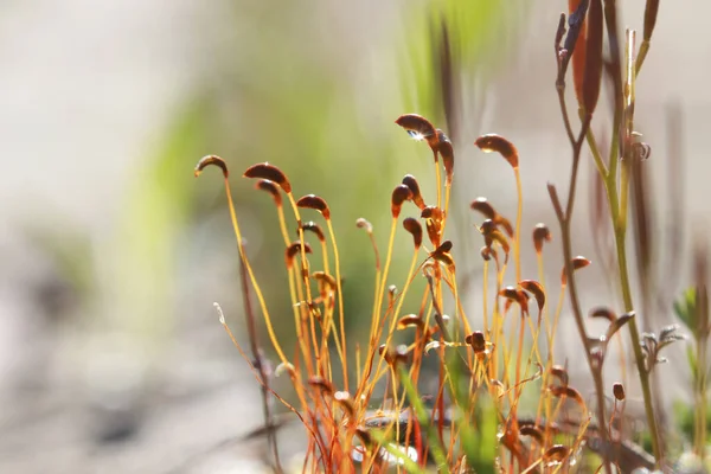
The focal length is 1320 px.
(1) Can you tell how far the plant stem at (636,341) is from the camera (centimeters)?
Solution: 7.2 cm
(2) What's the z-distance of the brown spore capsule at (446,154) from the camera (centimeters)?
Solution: 7.2 cm
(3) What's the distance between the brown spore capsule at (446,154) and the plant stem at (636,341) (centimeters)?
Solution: 1.5 cm
